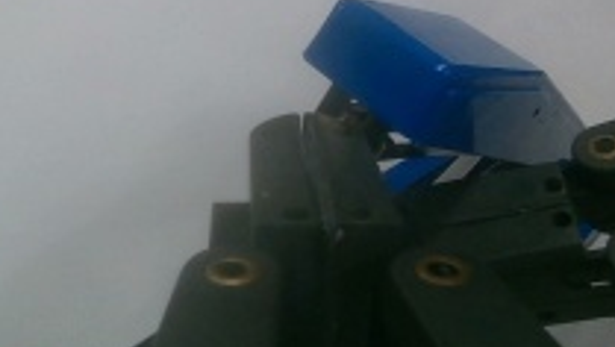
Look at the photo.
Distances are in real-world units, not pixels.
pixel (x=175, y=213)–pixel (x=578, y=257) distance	12 cm.
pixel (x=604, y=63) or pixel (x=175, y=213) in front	Pixel (x=175, y=213).
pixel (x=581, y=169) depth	10 cm.
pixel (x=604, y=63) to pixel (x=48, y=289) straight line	22 cm.
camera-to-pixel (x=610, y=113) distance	24 cm.
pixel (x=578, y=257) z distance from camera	9 cm.
